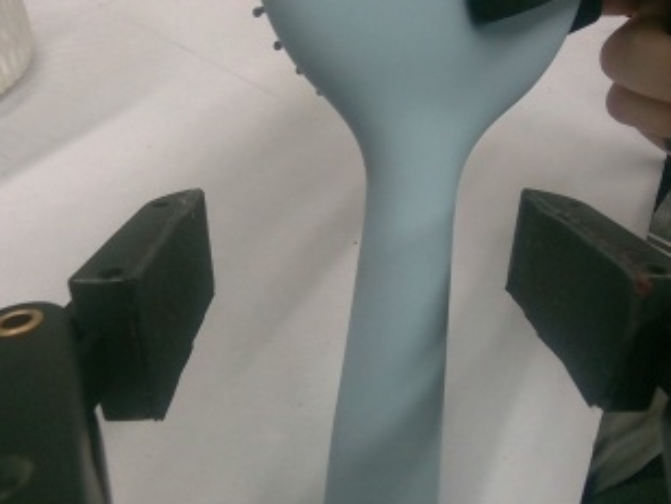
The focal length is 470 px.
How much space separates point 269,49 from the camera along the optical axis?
0.298m

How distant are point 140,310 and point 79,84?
0.227 metres

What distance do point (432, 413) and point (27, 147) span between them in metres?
0.219

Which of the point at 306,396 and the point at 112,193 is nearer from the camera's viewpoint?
the point at 306,396

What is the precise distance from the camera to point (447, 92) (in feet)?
0.319

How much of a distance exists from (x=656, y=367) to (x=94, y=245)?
0.639 ft

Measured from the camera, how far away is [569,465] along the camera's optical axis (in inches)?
6.78

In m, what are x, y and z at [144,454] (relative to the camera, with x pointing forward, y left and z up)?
(0.153, 0.062, -0.066)

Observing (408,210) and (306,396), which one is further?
(306,396)

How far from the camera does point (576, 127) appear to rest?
0.990 ft

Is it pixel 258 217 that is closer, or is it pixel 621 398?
pixel 621 398

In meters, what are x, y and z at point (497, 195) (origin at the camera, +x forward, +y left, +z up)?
(0.252, -0.087, 0.030)

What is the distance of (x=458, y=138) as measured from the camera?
10.3 centimetres

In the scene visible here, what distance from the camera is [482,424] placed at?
0.579 ft

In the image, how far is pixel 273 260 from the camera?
0.205 meters

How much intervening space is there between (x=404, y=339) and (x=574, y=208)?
4.6 cm

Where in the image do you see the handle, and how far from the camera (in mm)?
[399, 265], 105 mm

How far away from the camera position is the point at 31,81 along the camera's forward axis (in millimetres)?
248
